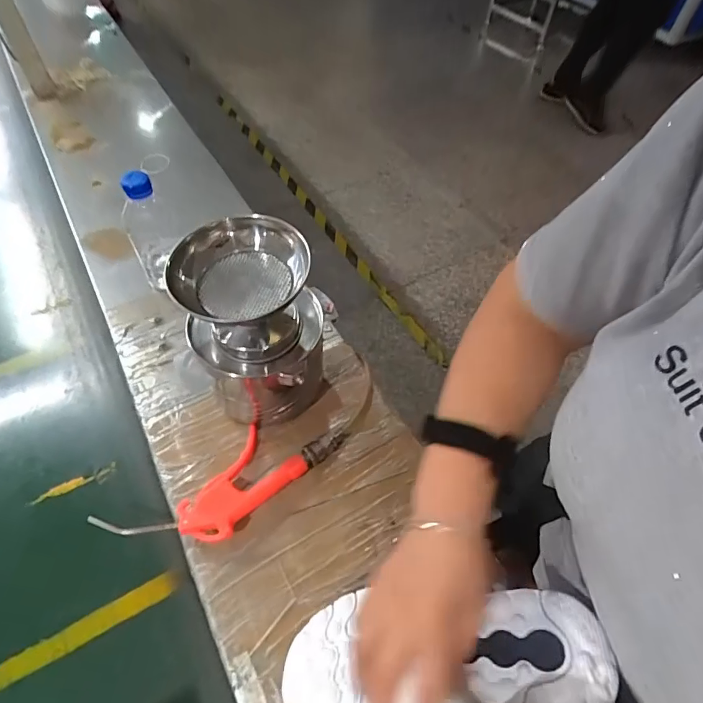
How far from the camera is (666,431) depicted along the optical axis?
0.201 metres

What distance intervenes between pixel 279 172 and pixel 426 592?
2.450 meters

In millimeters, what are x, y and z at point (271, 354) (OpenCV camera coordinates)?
(-82, 3, 457)

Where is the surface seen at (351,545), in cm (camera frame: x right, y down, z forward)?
(0.0, 19.6, 45.0)

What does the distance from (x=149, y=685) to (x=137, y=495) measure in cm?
18.0

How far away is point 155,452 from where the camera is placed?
0.500 m

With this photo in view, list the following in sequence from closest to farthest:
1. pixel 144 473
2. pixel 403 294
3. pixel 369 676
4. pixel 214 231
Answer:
1. pixel 369 676
2. pixel 214 231
3. pixel 144 473
4. pixel 403 294

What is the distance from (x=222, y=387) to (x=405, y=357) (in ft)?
3.542

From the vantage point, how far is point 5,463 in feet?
1.708

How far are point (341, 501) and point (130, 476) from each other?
24.6cm

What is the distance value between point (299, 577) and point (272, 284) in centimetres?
28.2

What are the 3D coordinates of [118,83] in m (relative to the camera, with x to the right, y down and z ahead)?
(-0.571, -0.656, 1.092)

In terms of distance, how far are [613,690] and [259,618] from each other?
28.1cm

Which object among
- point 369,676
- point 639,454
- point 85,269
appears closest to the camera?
point 639,454

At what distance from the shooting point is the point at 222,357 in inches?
17.72

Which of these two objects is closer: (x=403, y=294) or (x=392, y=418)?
(x=392, y=418)

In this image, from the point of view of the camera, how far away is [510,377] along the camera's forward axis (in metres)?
0.332

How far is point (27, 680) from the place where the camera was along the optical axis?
409 mm

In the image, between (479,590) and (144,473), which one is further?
(144,473)

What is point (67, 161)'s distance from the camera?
2.634 feet

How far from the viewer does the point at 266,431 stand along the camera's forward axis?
519 mm

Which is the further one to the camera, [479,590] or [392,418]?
[392,418]

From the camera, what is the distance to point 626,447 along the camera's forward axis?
0.713 feet
